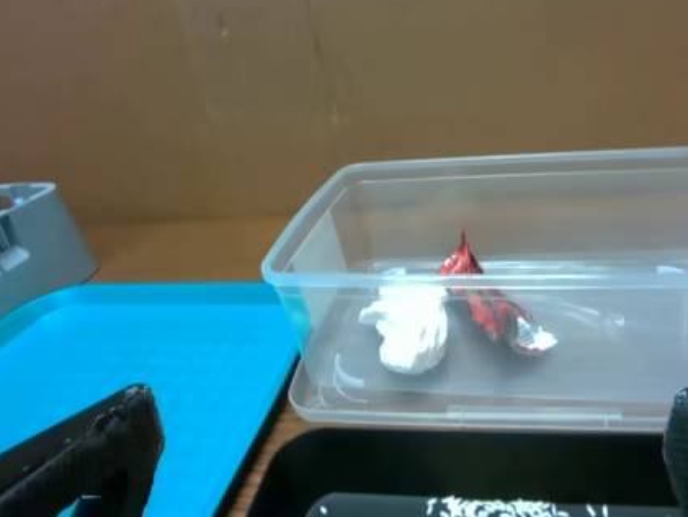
> distance left right from fingers to the black tray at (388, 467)? I need it in inches. Just the number. Use signs: + is right.
-0.5
> Would the black tray remain out ahead of the end effector after it moves 3in forward?
yes
